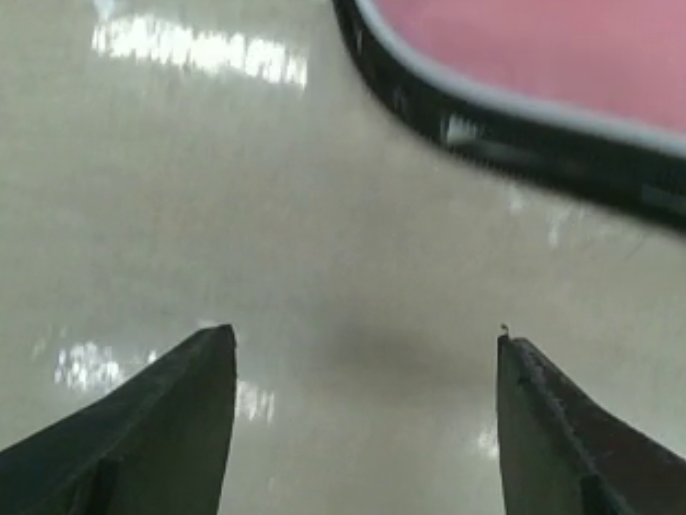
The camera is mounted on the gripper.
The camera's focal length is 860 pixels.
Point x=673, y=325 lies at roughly 8.2 inches from the camera.
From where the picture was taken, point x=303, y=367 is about 8.6 inches away.
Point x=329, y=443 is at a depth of 8.7 inches.
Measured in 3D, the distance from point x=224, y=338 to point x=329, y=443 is 3.3 inches.
